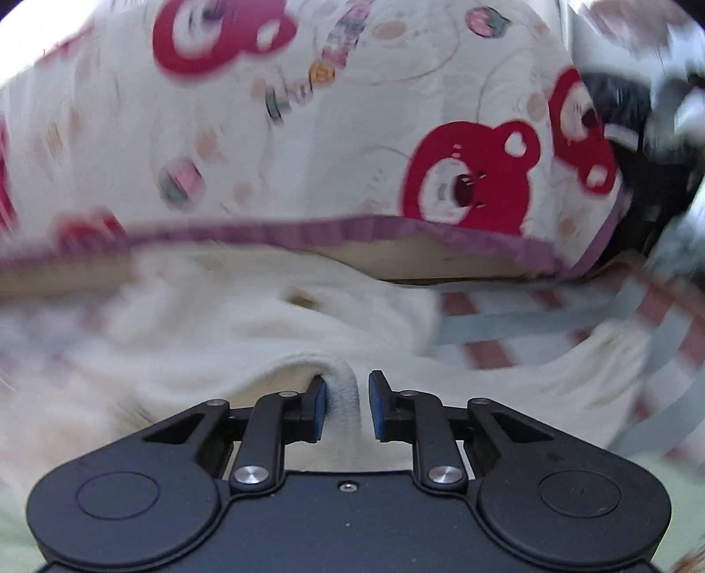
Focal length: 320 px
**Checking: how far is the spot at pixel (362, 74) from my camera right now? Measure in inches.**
Maybe 14.7 inches.

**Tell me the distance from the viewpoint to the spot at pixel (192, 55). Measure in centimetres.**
Roughly 33.2 centimetres from the viewpoint.

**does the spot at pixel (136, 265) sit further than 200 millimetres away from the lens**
yes

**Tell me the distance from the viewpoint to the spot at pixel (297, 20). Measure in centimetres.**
Somewhere near 32.8 centimetres.

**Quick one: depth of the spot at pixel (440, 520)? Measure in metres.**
It's roughly 0.045 metres from the lens.

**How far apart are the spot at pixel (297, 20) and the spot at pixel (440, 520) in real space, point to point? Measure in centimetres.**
51.1 centimetres

